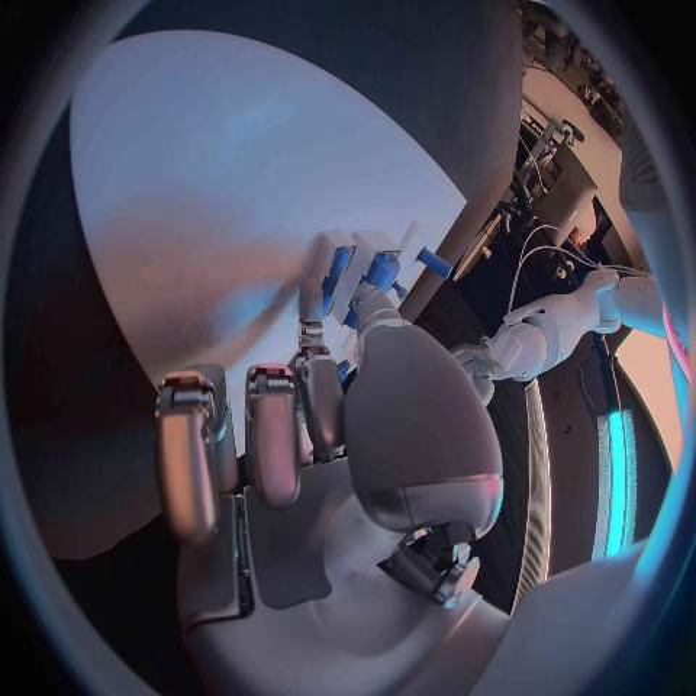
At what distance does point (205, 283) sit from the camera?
7.4 cm

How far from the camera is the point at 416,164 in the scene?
4.52 inches

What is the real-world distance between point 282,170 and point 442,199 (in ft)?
0.649

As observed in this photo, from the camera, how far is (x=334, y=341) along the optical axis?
0.245m

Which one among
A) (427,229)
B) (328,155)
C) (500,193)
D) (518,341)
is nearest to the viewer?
(328,155)

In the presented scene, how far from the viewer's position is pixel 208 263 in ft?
0.229

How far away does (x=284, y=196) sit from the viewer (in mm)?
76

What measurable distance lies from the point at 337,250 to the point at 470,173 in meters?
0.239

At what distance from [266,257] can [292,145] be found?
4.6 cm

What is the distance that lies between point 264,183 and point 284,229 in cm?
2.4

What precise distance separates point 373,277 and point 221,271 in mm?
99

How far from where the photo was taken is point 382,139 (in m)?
0.084

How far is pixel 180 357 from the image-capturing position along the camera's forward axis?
87 mm

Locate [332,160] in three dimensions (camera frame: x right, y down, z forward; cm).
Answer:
(-0.5, -7.2, 7.7)

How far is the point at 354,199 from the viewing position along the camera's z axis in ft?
0.343

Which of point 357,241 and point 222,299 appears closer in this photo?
point 222,299

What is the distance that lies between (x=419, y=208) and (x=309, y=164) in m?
0.133

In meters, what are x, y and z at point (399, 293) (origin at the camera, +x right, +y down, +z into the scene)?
(0.070, -0.053, 0.231)

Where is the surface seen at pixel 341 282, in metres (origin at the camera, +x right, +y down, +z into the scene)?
(-0.001, -0.038, 0.137)

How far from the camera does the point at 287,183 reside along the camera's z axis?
0.072m

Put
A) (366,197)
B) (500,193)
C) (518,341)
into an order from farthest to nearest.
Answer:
(500,193) > (518,341) > (366,197)

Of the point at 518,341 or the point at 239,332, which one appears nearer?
the point at 239,332
